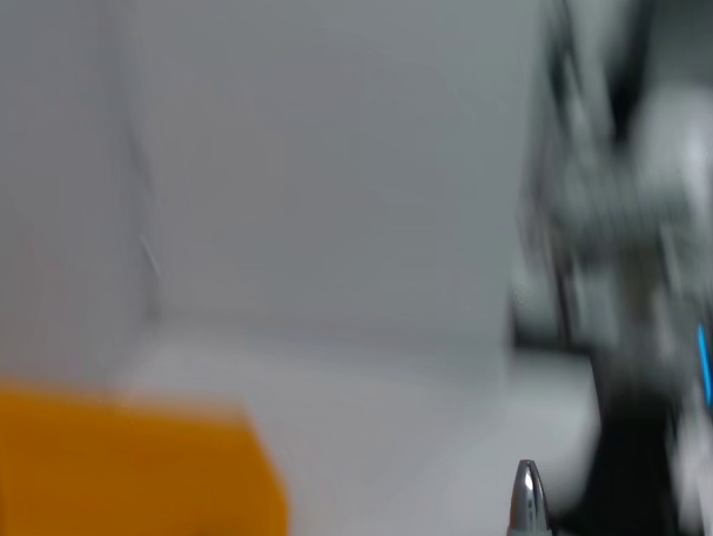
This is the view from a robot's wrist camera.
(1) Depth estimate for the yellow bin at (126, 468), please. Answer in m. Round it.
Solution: Roughly 0.50 m.
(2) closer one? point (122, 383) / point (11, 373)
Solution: Point (11, 373) sits closer.
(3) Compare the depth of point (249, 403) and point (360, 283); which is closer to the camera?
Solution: Point (249, 403) is in front.
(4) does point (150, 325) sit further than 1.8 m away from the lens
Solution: No.
